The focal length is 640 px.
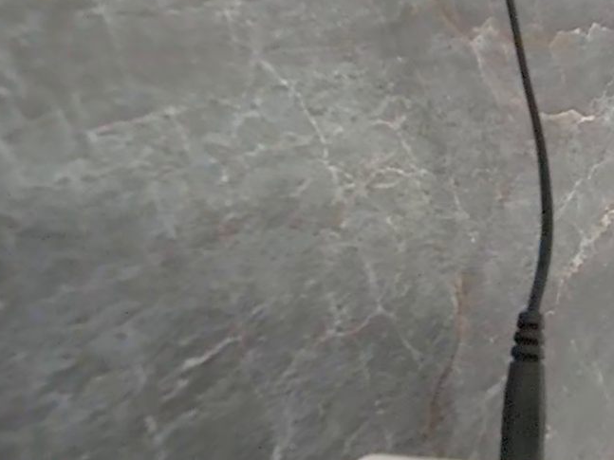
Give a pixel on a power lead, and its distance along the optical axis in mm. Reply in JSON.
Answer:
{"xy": [547, 212], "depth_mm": 139}

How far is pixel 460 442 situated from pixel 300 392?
36 mm

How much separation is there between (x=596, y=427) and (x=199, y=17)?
0.115m

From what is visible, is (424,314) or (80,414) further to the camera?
(424,314)

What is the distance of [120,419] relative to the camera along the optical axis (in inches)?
3.72

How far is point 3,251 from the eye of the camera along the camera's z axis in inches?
3.64

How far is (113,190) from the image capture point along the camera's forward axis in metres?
0.100

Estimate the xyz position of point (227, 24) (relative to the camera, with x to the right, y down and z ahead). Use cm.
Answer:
(-1.2, -3.2, 11.3)

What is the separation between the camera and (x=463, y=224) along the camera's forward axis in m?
0.129

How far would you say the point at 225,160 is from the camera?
0.108 metres

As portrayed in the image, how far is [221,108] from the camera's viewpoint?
0.359ft

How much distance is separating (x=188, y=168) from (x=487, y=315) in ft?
0.212

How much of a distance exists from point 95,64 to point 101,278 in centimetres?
2.9

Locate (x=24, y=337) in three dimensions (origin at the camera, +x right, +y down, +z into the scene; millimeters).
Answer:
(-35, 13, 91)

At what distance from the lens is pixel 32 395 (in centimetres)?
9.1

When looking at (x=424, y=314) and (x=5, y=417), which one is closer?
(x=5, y=417)

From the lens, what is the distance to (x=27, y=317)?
92mm
